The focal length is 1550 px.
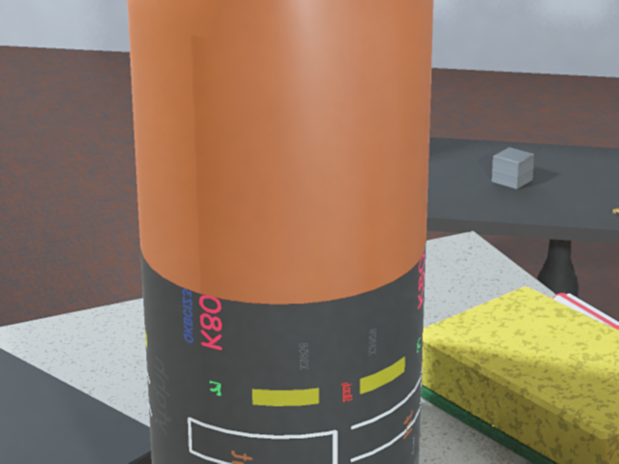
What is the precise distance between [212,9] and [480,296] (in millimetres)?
396

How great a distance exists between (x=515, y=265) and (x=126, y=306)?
0.204m

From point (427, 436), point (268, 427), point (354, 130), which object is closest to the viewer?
point (354, 130)

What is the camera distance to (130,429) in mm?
609

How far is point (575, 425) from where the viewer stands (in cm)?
61.6

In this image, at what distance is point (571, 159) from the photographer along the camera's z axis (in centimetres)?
211.3

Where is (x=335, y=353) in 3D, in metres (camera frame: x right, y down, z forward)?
(0.007, 0.035, 0.450)

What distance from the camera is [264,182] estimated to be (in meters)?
0.425

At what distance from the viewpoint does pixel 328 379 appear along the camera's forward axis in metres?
0.453

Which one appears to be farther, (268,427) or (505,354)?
(505,354)

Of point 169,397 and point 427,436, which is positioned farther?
point 427,436

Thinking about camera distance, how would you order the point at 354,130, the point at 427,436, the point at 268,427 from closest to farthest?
the point at 354,130 < the point at 268,427 < the point at 427,436

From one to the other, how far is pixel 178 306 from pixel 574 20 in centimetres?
301.0

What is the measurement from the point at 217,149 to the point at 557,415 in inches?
9.97

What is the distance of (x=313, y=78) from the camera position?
0.413m

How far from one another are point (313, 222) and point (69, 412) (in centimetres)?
22.6

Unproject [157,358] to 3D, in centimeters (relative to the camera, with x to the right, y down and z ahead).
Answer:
(-4.6, 3.8, 47.4)

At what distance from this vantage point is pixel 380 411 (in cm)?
46.8

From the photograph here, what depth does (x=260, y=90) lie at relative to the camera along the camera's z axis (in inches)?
16.28

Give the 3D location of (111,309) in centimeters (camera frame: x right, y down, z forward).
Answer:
(-9.8, 3.9, 76.8)

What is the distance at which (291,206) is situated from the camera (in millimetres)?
428

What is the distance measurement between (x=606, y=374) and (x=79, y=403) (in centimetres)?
21.8
